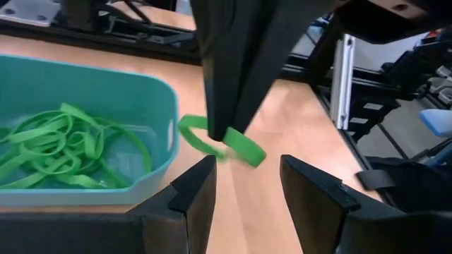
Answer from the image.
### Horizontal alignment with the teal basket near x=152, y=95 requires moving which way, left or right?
left

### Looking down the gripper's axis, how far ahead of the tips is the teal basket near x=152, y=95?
about 0.11 meters

